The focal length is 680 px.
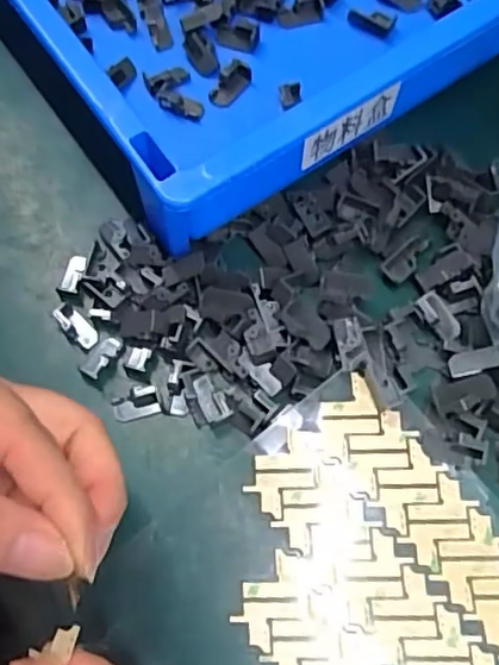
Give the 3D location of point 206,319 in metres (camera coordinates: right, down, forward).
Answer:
(-0.020, -0.006, 0.288)

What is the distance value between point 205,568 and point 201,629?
22 mm

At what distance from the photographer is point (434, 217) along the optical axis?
1.029 feet

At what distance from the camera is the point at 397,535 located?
0.27 metres

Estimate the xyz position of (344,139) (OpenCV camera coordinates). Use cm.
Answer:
(4.0, -8.7, 30.9)

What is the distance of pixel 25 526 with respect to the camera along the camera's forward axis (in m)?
0.18

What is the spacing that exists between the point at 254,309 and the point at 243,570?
0.10 m

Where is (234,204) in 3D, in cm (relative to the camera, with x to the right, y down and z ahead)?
(-0.9, -5.7, 30.1)

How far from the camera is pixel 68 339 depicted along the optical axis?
29.6 cm

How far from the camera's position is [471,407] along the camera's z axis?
0.28 metres

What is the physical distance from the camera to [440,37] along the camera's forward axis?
0.27 metres

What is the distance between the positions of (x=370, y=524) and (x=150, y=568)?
0.09 metres

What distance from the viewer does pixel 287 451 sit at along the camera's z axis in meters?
0.27

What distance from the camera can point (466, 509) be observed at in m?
0.27

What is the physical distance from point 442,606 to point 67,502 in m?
0.15

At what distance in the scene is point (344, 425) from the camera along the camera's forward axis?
275 mm
